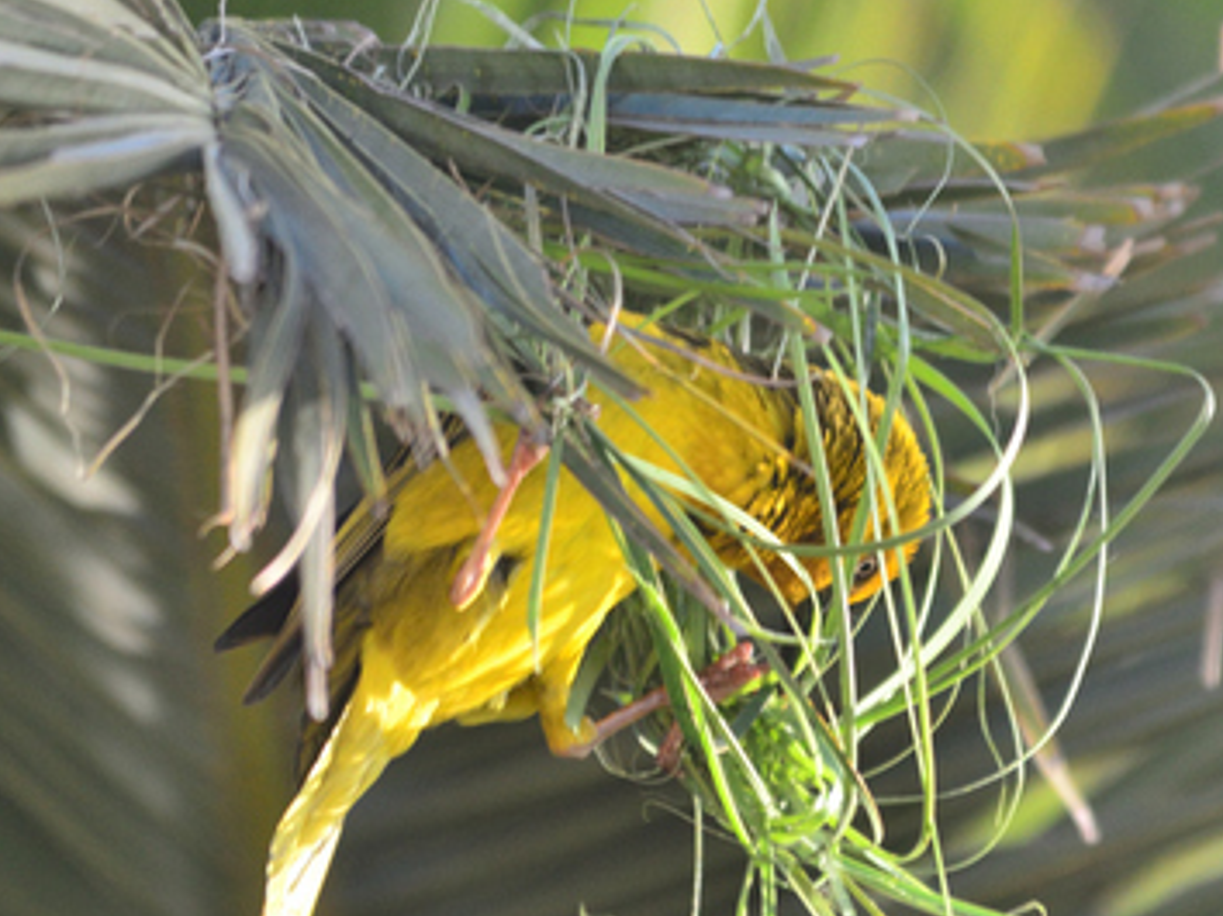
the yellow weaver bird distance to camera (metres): 0.266
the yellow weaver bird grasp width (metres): 0.045
